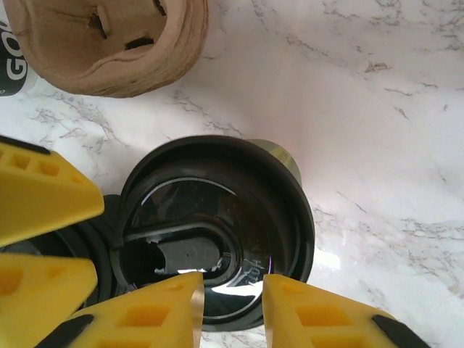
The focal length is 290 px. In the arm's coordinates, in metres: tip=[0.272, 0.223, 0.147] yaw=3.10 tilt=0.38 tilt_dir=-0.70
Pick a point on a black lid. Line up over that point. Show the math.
Black lid: pixel (217, 225)
Where the gripper would land: (244, 266)
Offset right in the image: about -0.011 m
Offset up in the image: about 0.016 m
Image right, in the arm's axes = (cos(yaw), sin(yaw)) = (cos(3.10), sin(3.10)) = (-0.999, 0.042)
Image up, in the arm's axes = (-sin(yaw), cos(yaw)) = (-0.042, -0.999)
Move = offset right * image right + offset up * image up = -0.011 * (-0.999, 0.042) + 0.016 * (-0.042, -0.999) = (0.010, -0.016) m
Target = tip + move = (0.272, 0.223) + (0.010, -0.016) = (0.282, 0.207) m
Distance to move = sqrt(0.010^2 + (-0.016)^2) = 0.019 m
Lined up to begin with (within 0.02 m)? 0.019 < 0.02, so yes
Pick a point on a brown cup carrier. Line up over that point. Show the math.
Brown cup carrier: pixel (109, 36)
Where the gripper would land: (244, 266)
Offset right in the image: about -0.120 m
Offset up in the image: about 0.109 m
Image right, in the arm's axes = (cos(yaw), sin(yaw)) = (cos(3.10), sin(3.10)) = (-0.999, 0.042)
Image up, in the arm's axes = (-sin(yaw), cos(yaw)) = (-0.042, -0.999)
Move = offset right * image right + offset up * image up = -0.120 * (-0.999, 0.042) + 0.109 * (-0.042, -0.999) = (0.115, -0.114) m
Target = tip + move = (0.272, 0.223) + (0.115, -0.114) = (0.387, 0.109) m
Distance to move = sqrt(0.115^2 + (-0.114)^2) = 0.162 m
Lined up to begin with (within 0.02 m)? 0.162 >= 0.02, so no
